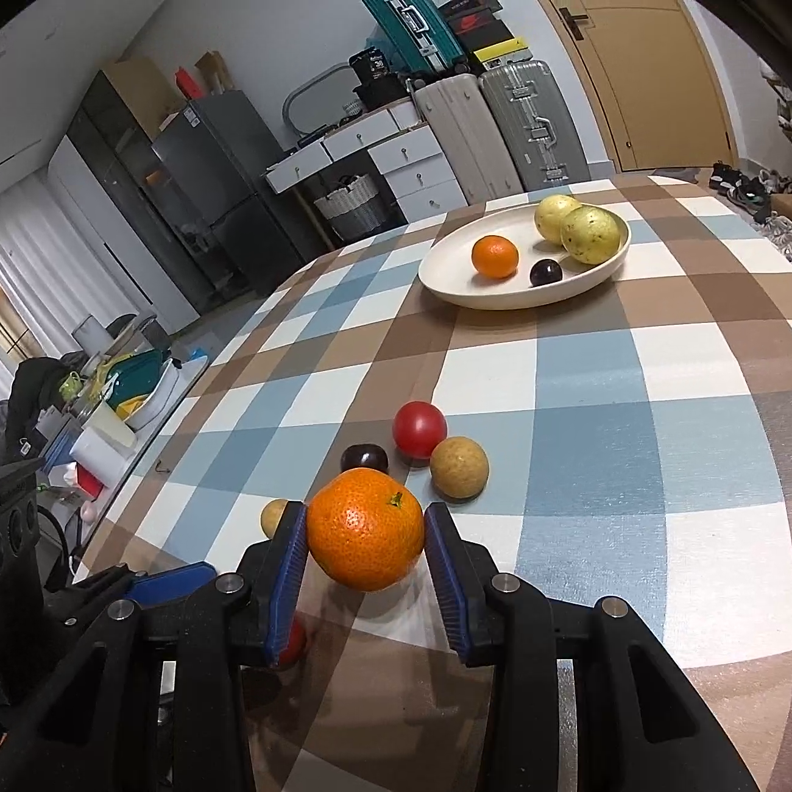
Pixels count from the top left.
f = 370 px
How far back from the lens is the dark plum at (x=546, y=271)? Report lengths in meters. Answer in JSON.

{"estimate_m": 0.229}

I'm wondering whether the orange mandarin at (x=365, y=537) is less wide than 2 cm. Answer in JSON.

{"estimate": false}

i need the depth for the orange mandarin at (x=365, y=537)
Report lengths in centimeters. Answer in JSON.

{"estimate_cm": 10.1}

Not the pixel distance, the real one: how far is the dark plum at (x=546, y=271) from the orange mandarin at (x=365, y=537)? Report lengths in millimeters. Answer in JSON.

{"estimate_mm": 229}

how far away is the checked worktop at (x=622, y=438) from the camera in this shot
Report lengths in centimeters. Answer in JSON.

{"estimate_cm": 14.5}

